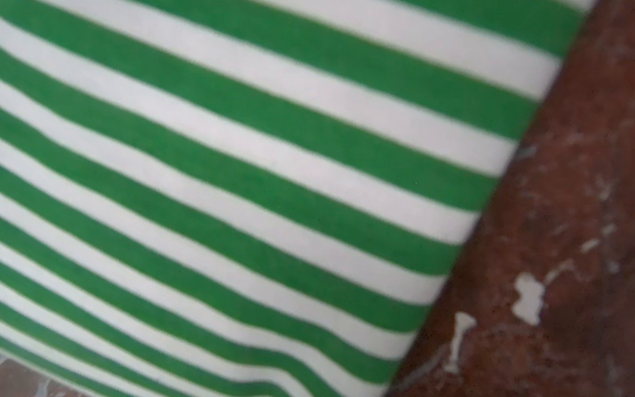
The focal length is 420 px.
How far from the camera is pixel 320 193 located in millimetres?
71

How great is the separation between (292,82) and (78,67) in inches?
1.61

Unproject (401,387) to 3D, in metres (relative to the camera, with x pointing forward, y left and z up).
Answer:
(0.086, -0.017, -0.037)

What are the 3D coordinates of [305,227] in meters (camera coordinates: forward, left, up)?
(0.074, 0.002, -0.005)

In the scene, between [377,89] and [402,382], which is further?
[402,382]

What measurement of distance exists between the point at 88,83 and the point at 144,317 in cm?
4.6

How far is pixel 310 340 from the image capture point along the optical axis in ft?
0.26

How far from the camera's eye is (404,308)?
7.4 centimetres

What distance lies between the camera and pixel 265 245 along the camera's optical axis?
77 millimetres

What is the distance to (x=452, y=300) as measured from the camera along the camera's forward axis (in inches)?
3.13

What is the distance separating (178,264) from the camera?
0.08 metres

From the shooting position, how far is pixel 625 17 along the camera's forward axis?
0.06 metres

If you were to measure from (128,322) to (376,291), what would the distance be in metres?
0.06

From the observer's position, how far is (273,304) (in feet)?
0.26

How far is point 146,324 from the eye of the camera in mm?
90

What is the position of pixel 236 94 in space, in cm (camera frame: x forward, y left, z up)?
(6.9, 1.3, 1.5)

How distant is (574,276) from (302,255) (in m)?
0.05

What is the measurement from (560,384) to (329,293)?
0.149 feet

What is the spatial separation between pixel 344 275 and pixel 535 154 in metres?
0.04
